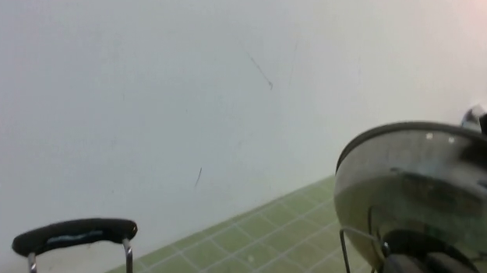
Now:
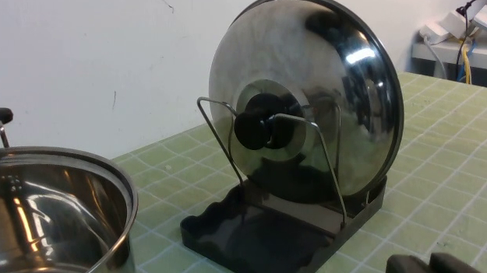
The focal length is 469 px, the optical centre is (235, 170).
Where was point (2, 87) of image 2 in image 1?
[100, 172]
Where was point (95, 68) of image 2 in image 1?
[192, 150]
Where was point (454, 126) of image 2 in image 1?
out of view
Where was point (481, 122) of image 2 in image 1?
out of view
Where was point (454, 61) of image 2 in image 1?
out of view
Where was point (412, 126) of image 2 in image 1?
out of view
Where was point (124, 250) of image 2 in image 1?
out of view
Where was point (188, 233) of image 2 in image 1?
out of view
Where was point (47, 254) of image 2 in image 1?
out of view
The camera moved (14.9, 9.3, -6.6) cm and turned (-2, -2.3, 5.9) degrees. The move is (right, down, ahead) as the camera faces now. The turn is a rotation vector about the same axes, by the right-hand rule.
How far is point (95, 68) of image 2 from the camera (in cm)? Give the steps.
In image 1: (192, 150)
Lens distortion: small
Corrected for the turn = (192, 150) rotated by (2, 2.3, -5.9) degrees = (208, 137)
Parallax in x = 208 − 95 = 113 px
Pixels from centre = 208 − 235 = -27 px
Depth = (focal length × move right − pixels from centre × move ahead) ÷ parallax = (469 × 14.9 − (-27) × (-6.6)) ÷ 113 = (6988.1 − 178.2) ÷ 113 = 6809.9 ÷ 113 = 60.3 cm
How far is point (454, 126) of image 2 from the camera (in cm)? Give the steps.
In image 1: out of view, so can't triangulate
Estimated depth ≈ 77.0 cm
